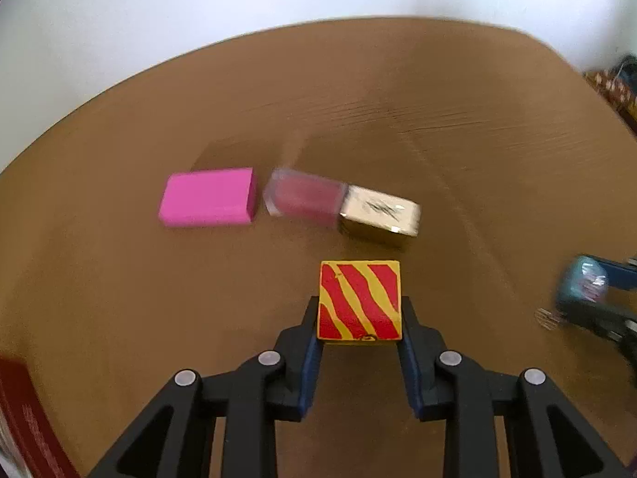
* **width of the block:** 2.9 cm.
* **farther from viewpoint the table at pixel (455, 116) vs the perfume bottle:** The table.
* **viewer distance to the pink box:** 14.9 cm.
